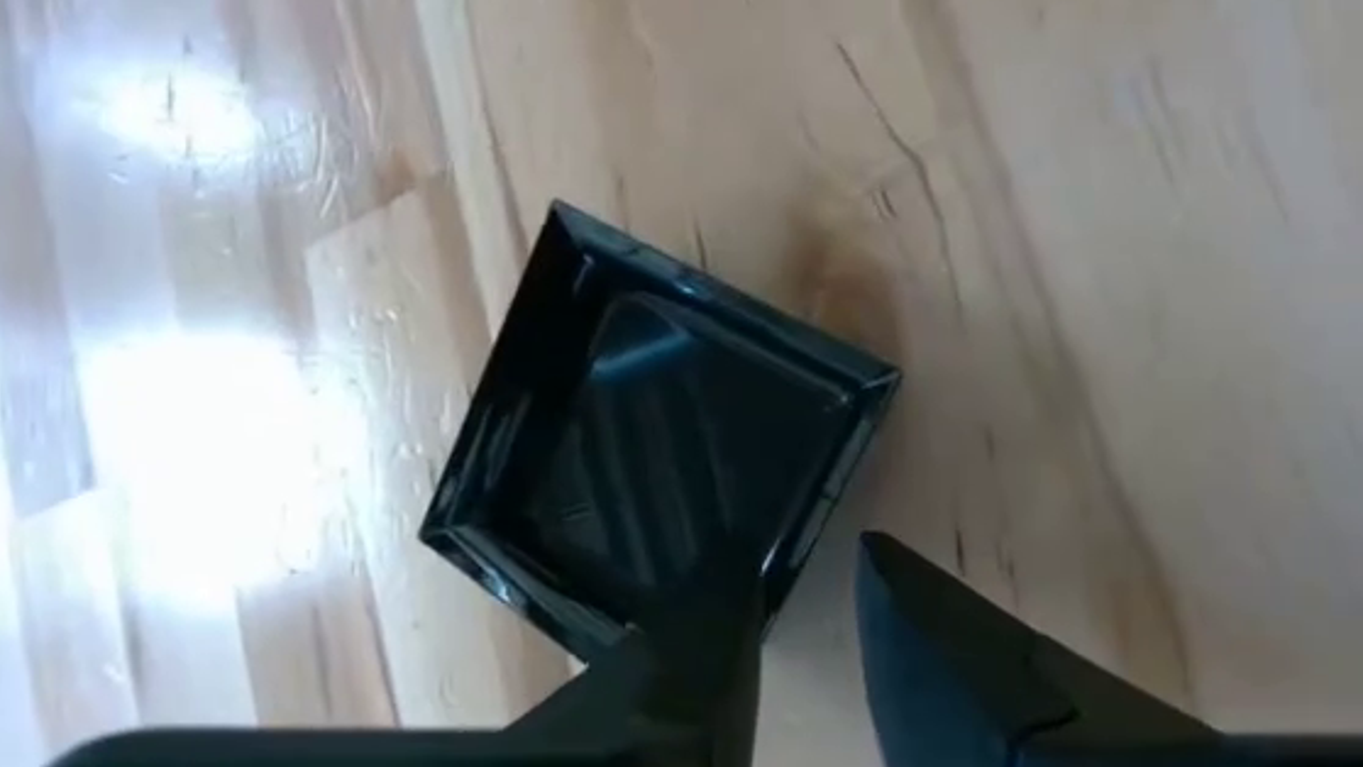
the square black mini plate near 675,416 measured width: 5.5 cm.
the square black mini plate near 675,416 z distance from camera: 11.8 cm.
